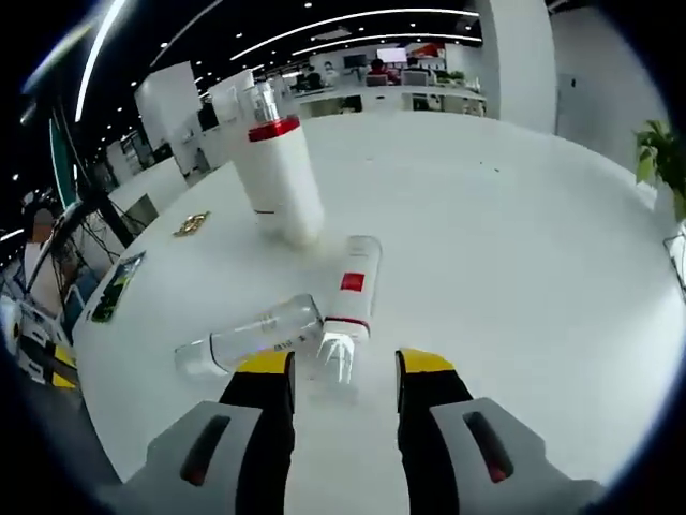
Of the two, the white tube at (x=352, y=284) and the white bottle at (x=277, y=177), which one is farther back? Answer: white bottle
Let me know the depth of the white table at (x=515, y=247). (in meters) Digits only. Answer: 0.184
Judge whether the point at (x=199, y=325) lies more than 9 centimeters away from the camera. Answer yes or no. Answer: yes
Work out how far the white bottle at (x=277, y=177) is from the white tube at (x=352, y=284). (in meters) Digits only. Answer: 0.109
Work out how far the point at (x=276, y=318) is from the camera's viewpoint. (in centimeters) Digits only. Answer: 13.9
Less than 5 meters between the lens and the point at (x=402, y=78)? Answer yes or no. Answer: yes
